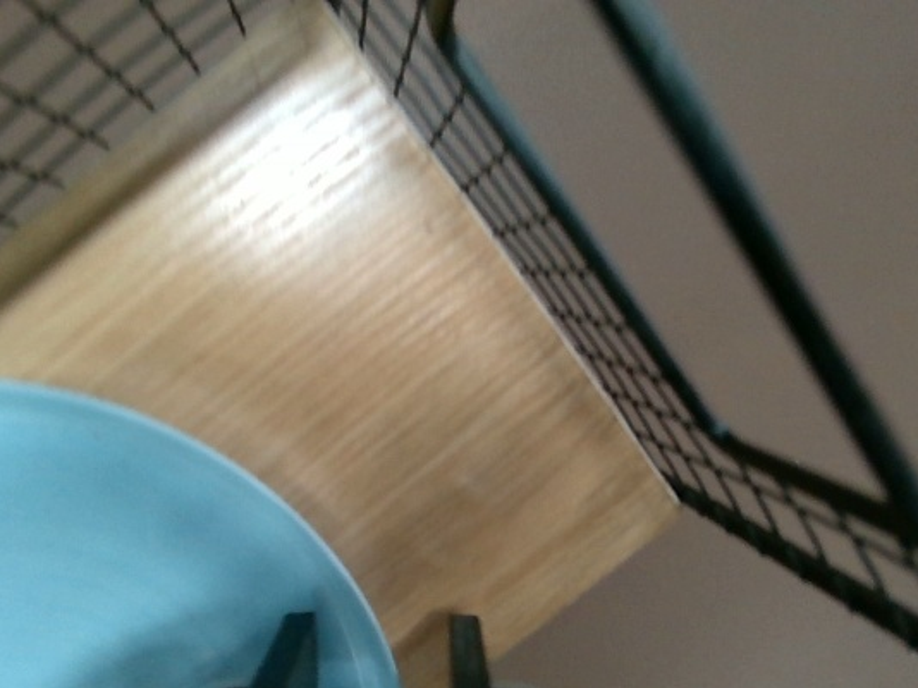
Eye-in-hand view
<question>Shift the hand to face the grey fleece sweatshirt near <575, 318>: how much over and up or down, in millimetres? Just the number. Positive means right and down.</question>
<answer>Grey fleece sweatshirt not visible</answer>
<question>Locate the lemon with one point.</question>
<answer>Not in frame</answer>
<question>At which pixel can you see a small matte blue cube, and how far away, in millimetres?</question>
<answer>No small matte blue cube visible</answer>
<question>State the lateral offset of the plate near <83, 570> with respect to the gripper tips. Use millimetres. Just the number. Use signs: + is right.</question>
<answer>-69</answer>
